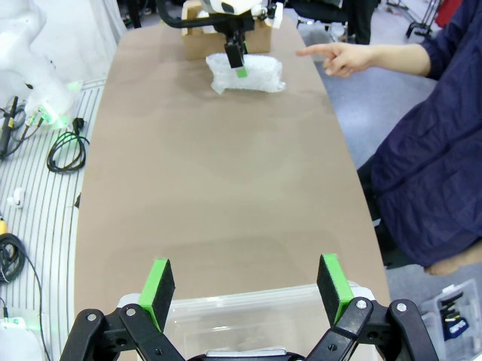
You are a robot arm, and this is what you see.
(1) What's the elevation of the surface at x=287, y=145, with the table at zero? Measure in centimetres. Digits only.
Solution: 0.0
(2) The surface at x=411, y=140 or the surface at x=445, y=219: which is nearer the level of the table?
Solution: surface at x=445, y=219
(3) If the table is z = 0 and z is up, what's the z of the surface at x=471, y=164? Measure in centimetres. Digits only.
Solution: 17.4
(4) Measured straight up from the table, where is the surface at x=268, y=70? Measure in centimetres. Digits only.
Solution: 7.3
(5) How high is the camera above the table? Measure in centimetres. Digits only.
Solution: 48.0
